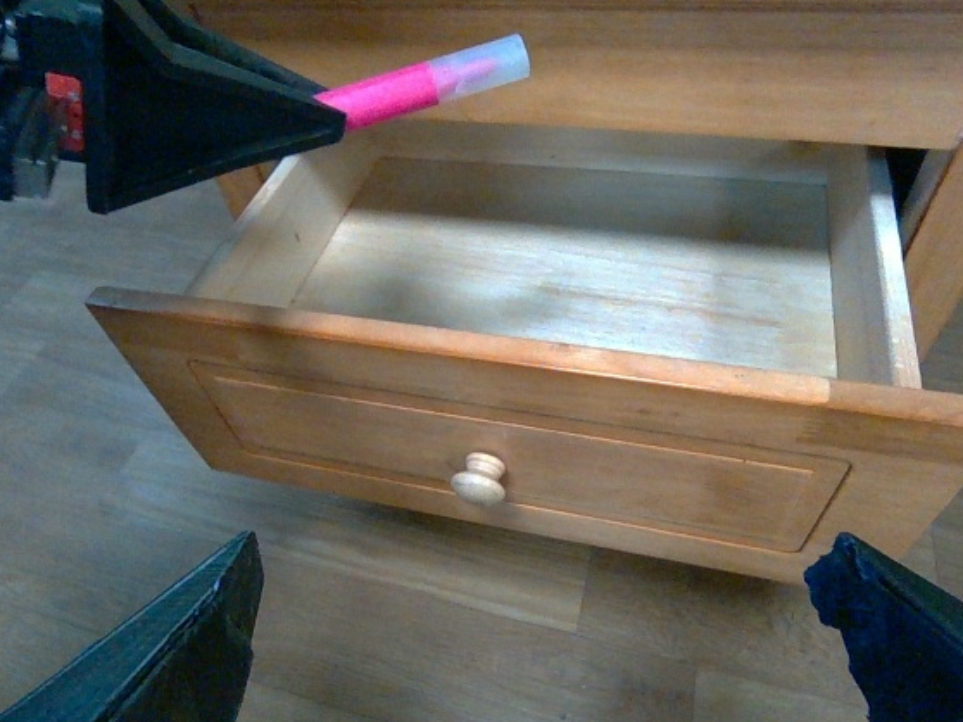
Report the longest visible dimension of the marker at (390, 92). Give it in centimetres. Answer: About 7.0 centimetres, I think.
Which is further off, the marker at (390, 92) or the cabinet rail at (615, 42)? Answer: The cabinet rail is the more distant one.
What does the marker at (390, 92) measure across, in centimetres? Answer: About 1.5 centimetres across.
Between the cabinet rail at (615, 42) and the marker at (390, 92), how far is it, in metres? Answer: 0.129 metres or so.
